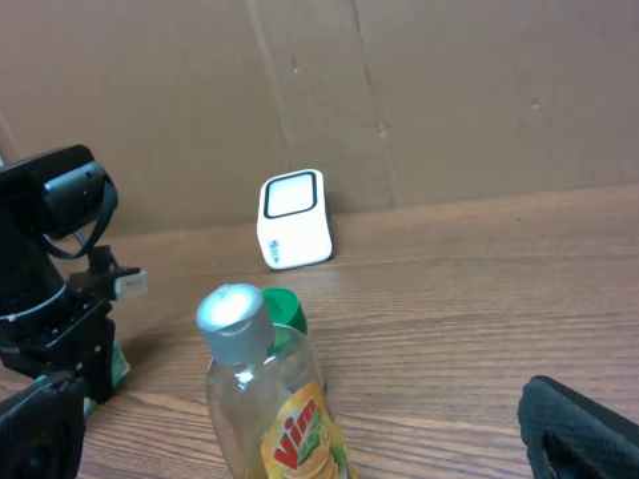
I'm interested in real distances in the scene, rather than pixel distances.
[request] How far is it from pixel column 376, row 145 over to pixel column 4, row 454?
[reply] About 58.1 cm
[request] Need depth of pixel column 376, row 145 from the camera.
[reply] About 61.0 cm
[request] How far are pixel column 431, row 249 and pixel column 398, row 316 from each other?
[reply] About 12.7 cm
